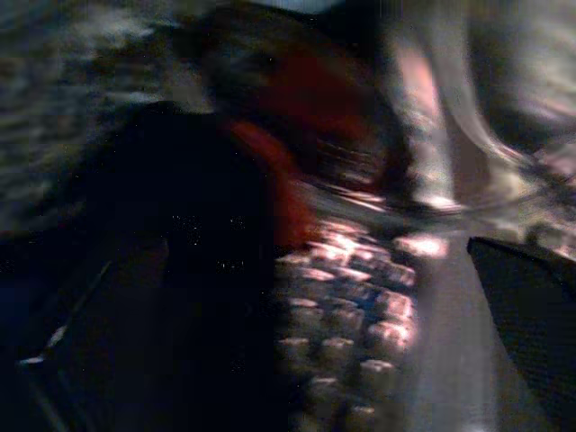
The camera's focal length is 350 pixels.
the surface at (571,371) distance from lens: 5.7 centimeters
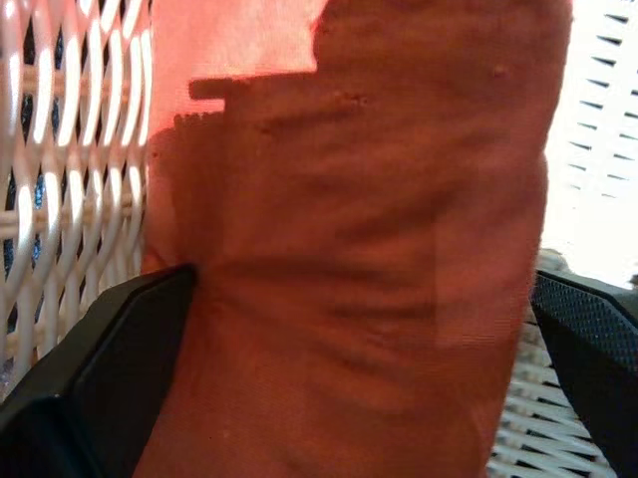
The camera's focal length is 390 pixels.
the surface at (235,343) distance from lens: 9.4 centimeters
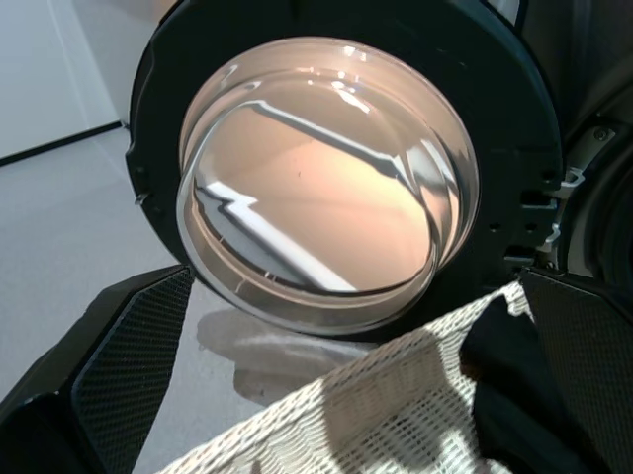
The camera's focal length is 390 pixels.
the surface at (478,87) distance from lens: 29.1 centimeters
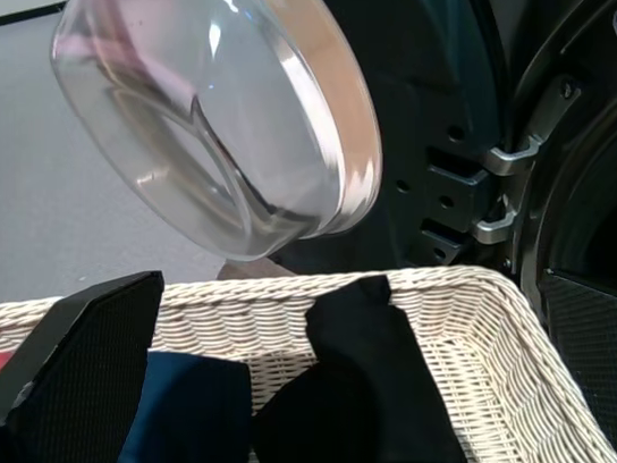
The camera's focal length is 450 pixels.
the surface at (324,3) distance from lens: 24.3 centimeters
